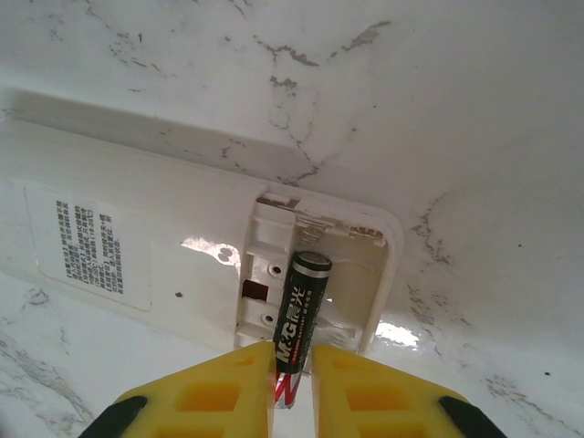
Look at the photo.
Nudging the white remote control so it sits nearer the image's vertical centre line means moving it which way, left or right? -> right
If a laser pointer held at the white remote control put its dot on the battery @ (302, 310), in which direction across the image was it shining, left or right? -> right
